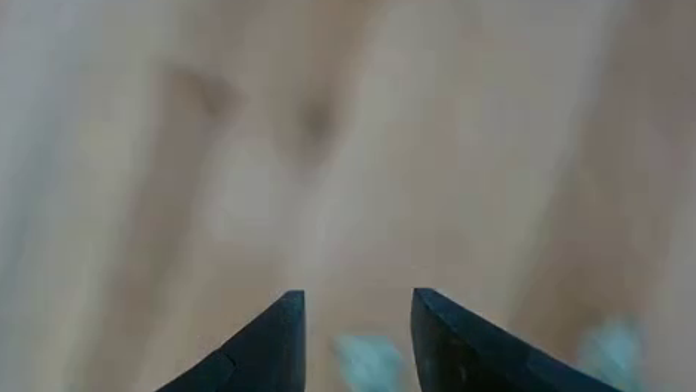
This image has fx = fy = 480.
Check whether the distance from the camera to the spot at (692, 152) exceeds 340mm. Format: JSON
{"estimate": false}
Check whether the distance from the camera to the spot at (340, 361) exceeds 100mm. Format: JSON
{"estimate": true}
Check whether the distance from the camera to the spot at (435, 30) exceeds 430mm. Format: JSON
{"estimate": false}
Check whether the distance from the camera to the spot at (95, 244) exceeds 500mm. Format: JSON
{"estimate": false}
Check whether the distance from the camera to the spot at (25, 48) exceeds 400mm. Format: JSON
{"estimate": false}
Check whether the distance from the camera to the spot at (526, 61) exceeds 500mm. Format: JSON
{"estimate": false}
